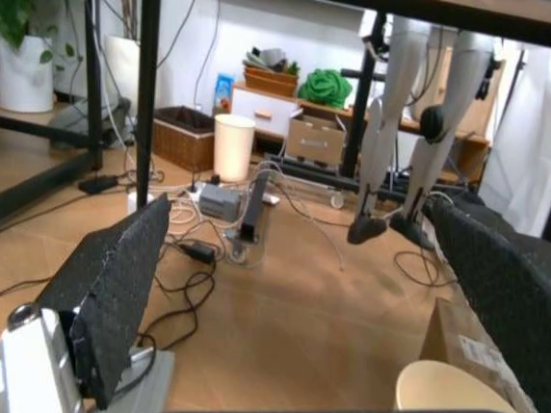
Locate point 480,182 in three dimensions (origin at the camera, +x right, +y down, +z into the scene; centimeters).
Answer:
(143.2, -12.8, 220.0)

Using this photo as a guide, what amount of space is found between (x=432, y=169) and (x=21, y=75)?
2572 mm

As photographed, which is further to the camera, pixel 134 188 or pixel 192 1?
pixel 192 1

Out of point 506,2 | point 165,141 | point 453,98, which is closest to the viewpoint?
point 506,2

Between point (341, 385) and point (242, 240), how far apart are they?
50.8 cm

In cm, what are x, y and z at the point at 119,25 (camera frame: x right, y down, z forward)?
(-122.9, -107.4, 240.6)

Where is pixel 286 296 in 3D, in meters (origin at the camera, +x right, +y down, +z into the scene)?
(0.039, 0.238, 1.117)

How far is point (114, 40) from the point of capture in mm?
2008

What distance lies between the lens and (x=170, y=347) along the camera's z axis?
839mm

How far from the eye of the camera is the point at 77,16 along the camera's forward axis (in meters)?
2.27

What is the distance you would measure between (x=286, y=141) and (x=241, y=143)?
37.1cm

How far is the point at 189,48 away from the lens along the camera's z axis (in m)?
2.43

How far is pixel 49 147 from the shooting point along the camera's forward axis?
1762 mm

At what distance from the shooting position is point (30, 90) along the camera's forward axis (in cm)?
213.9

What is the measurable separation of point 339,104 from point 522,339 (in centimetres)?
216.9

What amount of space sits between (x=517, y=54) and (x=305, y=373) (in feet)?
6.88

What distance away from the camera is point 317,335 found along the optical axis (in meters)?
0.99

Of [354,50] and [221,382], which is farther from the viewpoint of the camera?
[354,50]

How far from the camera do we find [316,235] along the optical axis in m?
1.52

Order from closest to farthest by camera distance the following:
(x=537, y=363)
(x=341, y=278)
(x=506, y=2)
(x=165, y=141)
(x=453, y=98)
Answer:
(x=537, y=363), (x=506, y=2), (x=453, y=98), (x=341, y=278), (x=165, y=141)

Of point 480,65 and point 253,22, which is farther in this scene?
point 253,22

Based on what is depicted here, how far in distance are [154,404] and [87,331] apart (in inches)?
27.35

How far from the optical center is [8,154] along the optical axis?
1.58 metres
